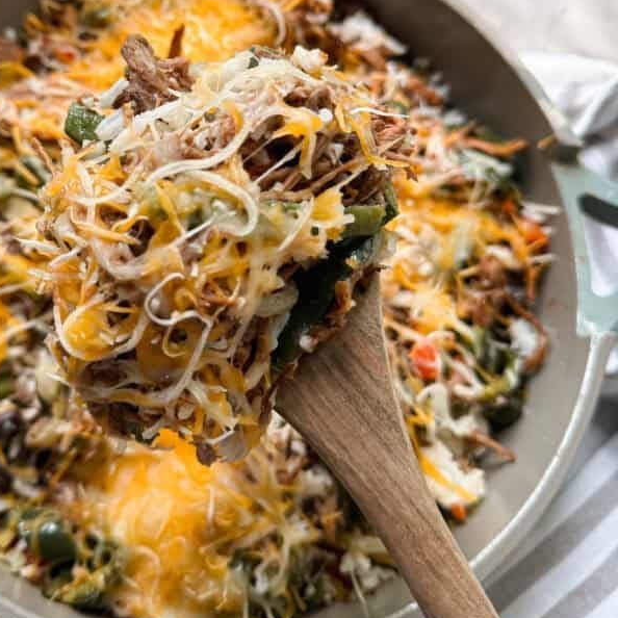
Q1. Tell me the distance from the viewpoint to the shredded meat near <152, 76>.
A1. 15.3 in.

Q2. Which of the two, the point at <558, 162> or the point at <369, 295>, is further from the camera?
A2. The point at <558, 162>.

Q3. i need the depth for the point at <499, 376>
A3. 19.5 in.

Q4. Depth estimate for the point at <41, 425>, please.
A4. 18.6 in.

